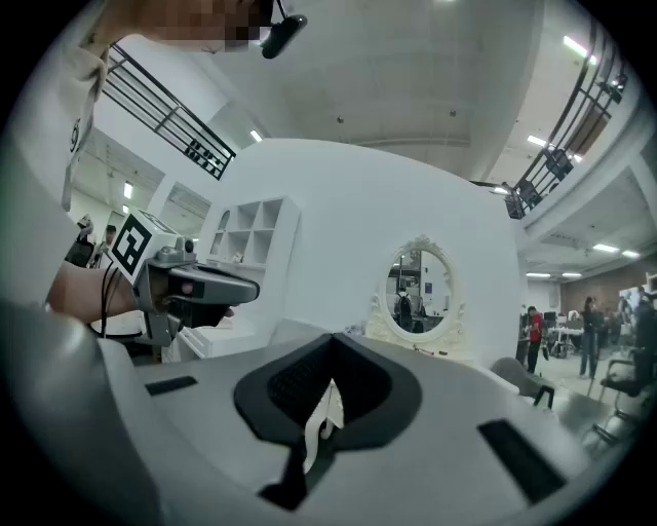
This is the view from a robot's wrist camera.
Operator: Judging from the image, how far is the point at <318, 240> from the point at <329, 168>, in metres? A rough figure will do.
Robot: around 0.86 metres
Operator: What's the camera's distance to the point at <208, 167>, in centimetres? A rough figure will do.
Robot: around 257 centimetres
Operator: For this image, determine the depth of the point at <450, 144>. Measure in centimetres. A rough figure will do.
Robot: around 320 centimetres
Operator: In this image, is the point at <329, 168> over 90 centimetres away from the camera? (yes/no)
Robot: yes
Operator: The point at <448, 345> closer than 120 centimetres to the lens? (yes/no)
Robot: yes
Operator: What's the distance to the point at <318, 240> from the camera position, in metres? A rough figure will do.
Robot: around 1.34 metres
